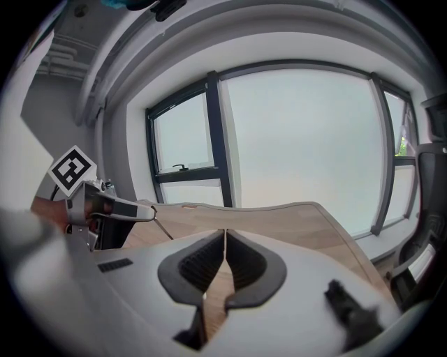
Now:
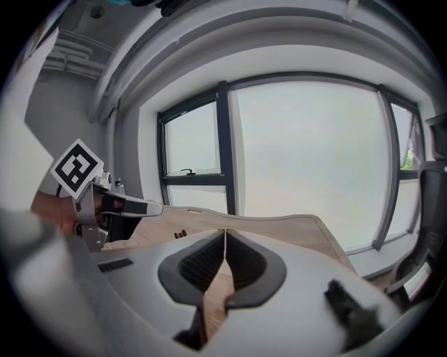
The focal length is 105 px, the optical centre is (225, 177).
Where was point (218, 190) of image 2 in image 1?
[212, 184]
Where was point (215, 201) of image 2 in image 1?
[210, 194]
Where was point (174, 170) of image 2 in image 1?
[166, 167]
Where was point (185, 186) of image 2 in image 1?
[178, 182]
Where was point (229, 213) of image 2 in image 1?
[225, 205]
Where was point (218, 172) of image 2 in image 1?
[212, 165]
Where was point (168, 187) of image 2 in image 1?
[161, 184]
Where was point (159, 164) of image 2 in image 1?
[150, 162]
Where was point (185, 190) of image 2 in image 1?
[178, 186]
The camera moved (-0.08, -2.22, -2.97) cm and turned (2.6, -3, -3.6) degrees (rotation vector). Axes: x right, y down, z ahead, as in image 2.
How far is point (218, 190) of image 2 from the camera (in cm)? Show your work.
In image 1: (212, 184)
Lens distortion: small
Without the rotation = (212, 184) rotated by (-2.6, 3, 3.6) degrees = (217, 188)
Shift in y = 188 − 190 = -2 px, too small to triangulate
Depth by eye ≈ 99.3 cm
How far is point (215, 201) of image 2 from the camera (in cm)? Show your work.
In image 1: (210, 194)
Lens distortion: small
Without the rotation = (210, 194) rotated by (-2.6, 3, 3.6) degrees = (214, 198)
Shift in y = 198 − 201 = -3 px, too small to triangulate
Depth by eye ≈ 102.6 cm
